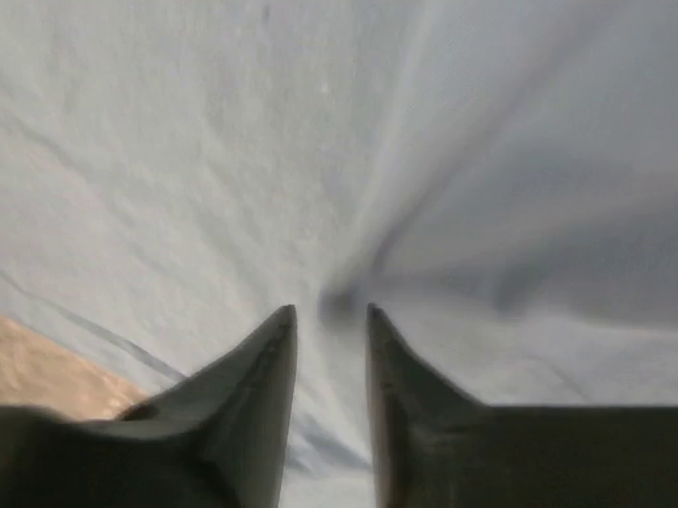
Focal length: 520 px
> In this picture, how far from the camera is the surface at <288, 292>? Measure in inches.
Looks like 8.6 in.
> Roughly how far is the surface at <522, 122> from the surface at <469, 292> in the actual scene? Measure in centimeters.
~6.3 cm
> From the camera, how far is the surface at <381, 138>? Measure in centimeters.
17.0 cm.
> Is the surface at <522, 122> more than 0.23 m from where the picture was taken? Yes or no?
No.
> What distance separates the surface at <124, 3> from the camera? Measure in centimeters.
Roughly 18.3 cm.
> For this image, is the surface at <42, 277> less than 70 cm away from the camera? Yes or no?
Yes.
